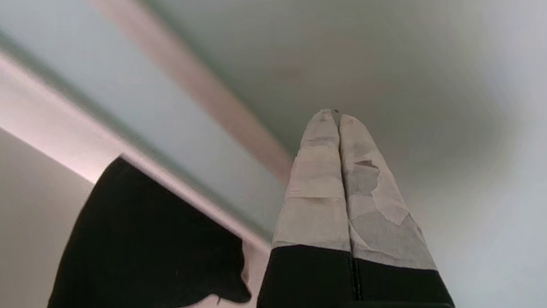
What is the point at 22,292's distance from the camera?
2.594ft

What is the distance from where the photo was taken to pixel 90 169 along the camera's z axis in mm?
970

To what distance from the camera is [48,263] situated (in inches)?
33.39

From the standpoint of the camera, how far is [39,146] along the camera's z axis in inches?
35.75

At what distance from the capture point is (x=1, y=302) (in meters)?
0.757

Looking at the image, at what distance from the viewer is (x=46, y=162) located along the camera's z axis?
0.924 metres

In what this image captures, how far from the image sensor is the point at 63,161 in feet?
3.120
